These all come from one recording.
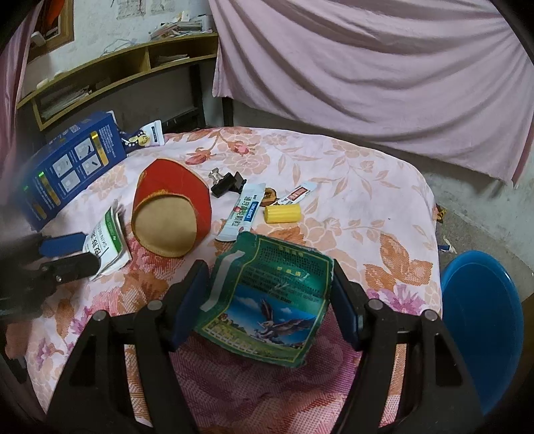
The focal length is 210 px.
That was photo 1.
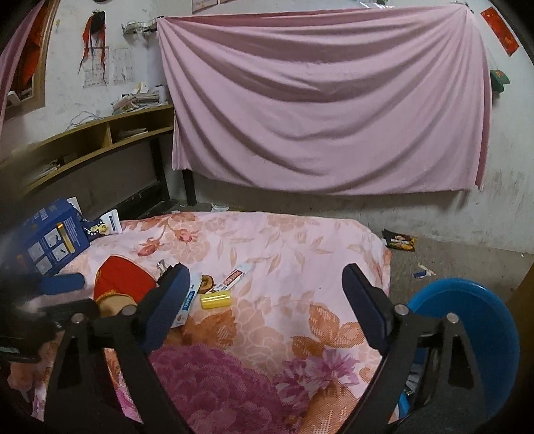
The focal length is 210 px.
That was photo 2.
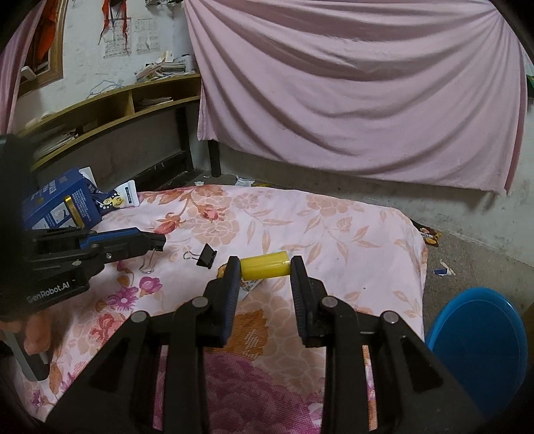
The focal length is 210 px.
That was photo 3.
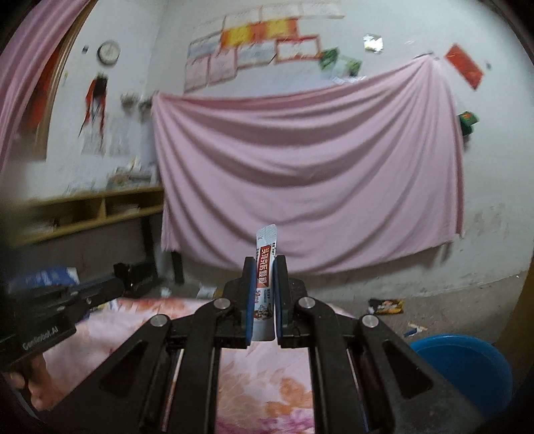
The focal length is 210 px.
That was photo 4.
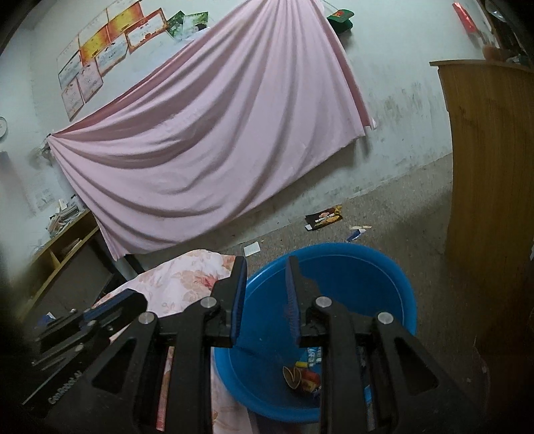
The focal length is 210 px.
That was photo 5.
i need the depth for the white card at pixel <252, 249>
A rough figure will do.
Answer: ~48 inches
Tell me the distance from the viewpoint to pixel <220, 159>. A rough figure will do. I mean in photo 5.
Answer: ~41 inches
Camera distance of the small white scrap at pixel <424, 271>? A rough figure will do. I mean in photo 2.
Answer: ~30 inches
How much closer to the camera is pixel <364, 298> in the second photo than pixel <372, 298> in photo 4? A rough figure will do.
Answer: 38 inches
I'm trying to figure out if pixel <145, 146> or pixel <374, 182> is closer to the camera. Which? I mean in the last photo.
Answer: Pixel <145, 146>
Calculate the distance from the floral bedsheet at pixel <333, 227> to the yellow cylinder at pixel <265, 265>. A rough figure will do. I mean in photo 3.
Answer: ~5 inches
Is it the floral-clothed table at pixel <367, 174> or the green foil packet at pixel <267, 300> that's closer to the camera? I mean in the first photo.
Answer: The green foil packet
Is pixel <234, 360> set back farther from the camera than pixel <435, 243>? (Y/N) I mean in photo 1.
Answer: N
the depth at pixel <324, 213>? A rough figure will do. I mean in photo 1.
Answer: ~7 inches
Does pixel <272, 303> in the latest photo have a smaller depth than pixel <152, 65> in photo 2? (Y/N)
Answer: Y
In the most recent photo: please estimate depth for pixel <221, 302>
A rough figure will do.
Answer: ~3 inches
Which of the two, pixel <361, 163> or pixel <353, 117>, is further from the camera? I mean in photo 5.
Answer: Pixel <361, 163>
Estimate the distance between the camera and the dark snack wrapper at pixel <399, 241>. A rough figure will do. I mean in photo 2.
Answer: ~39 inches
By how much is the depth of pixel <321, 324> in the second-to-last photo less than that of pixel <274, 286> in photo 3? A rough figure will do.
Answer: 4 inches
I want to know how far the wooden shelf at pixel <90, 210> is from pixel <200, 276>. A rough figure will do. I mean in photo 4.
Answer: ~33 inches
